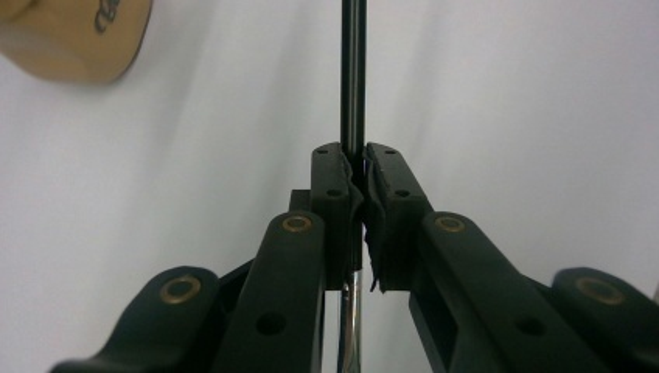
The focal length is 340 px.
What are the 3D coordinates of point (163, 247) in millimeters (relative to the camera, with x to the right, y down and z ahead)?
(-89, 34, 181)

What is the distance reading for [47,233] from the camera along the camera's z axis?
0.605ft

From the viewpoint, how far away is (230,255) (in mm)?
180

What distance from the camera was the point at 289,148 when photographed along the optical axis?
0.18 m

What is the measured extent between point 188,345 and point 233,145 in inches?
5.55

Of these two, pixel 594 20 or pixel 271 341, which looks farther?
pixel 594 20

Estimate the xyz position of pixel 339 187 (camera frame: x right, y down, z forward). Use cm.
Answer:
(0.3, 0.0, 8.5)

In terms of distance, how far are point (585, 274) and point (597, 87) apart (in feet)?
0.51

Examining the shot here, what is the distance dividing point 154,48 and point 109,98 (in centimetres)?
3.7

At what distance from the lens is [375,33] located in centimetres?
17.4

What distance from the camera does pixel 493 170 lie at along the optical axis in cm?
17.3

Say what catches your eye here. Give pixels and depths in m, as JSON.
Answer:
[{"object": "pen", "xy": [353, 70], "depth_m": 0.095}]

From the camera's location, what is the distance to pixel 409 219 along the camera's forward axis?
7.9 centimetres

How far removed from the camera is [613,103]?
168mm

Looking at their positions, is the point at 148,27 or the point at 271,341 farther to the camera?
the point at 148,27

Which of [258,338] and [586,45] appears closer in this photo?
[258,338]

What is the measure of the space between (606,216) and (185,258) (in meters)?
0.22

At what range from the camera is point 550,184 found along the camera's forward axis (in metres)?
0.17
